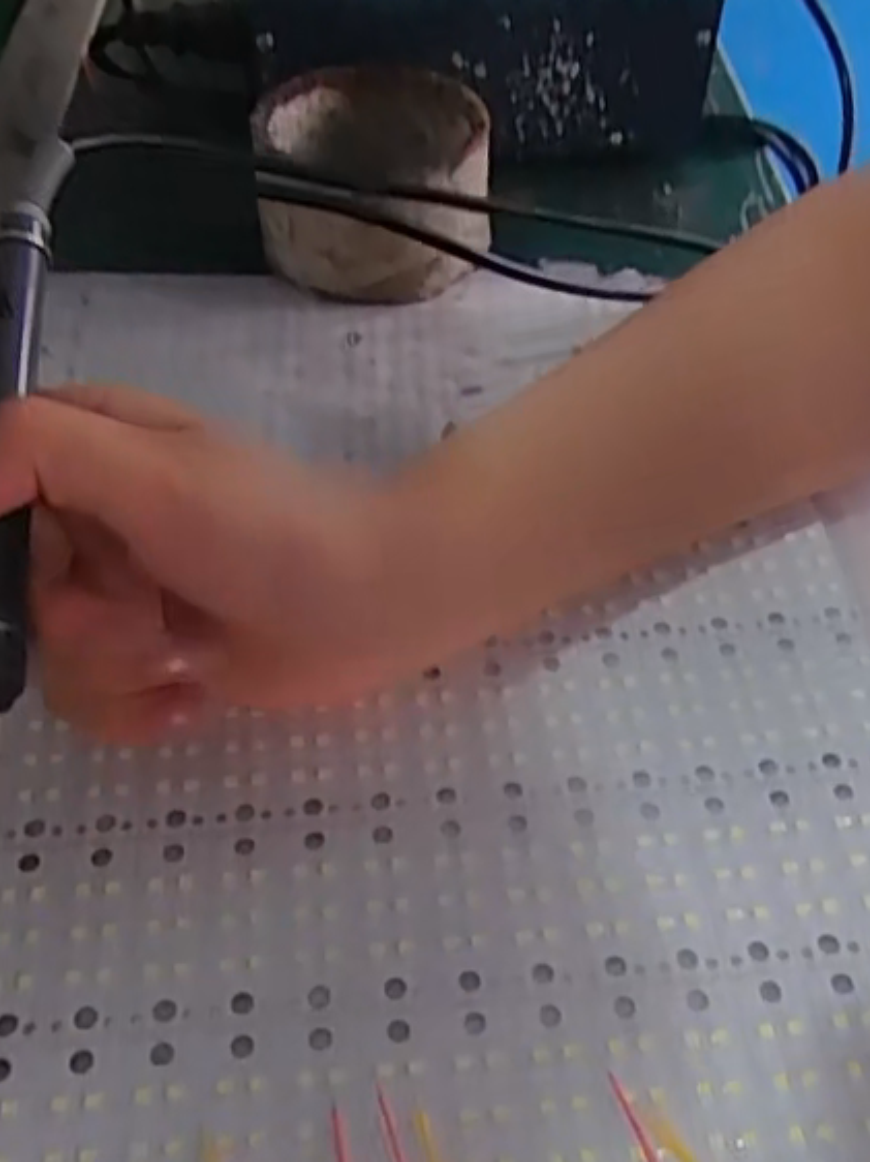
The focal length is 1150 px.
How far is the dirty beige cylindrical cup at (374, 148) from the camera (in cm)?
42.5
